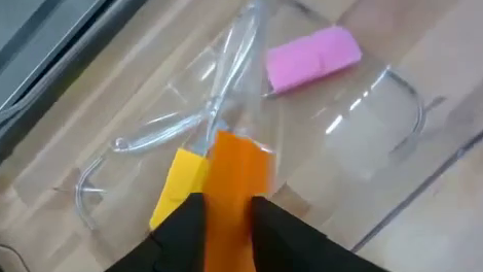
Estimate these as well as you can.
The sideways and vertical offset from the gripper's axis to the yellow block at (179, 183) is 24 mm left and 51 mm down.
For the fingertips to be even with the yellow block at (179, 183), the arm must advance 128 mm.
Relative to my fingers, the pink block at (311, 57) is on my right.
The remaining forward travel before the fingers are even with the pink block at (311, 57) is 154 mm.
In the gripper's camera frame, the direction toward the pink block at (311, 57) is up.
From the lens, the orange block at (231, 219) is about 97 mm away.
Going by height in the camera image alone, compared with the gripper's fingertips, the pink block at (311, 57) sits higher.
